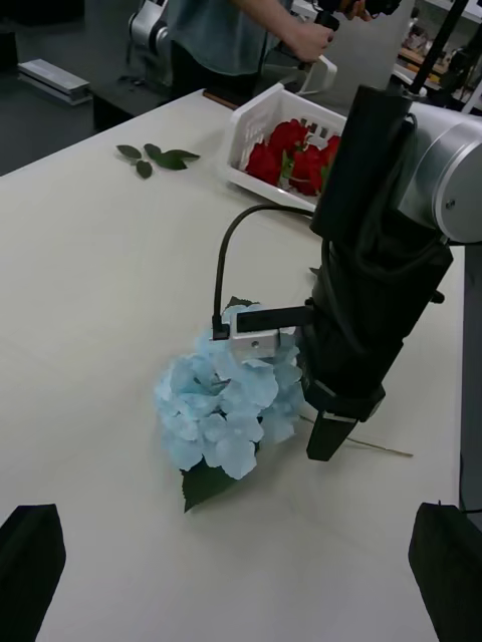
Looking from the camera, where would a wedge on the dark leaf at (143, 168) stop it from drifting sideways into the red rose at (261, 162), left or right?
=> right
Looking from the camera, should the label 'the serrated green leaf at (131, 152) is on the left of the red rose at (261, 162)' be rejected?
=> no
